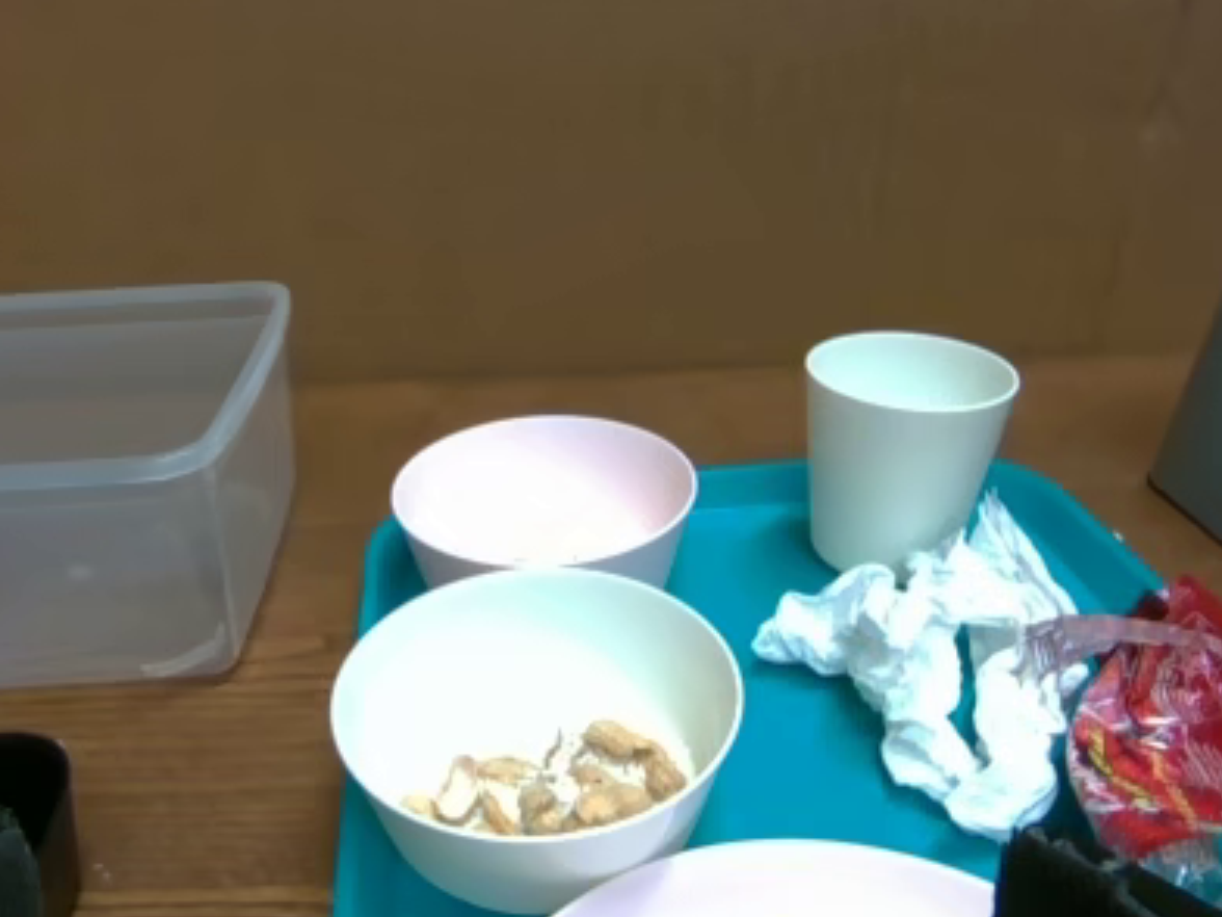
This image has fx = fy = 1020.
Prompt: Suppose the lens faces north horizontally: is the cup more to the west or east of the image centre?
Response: east

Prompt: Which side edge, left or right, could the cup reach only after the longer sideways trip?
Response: left

